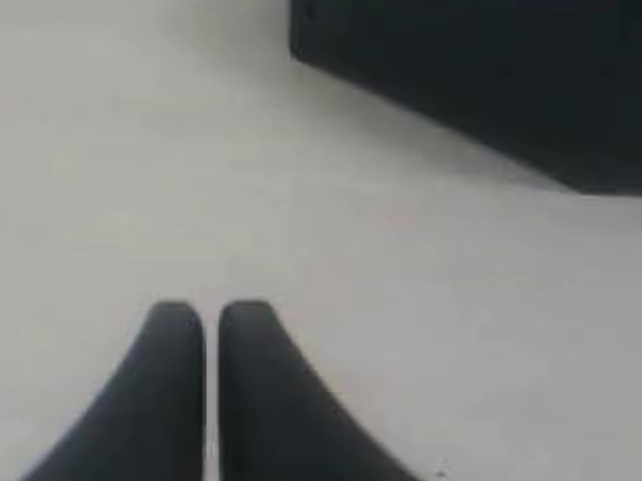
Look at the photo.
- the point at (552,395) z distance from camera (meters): 0.383
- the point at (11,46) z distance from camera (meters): 0.565
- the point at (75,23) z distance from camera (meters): 0.594
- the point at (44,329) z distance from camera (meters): 0.387
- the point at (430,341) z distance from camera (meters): 0.399
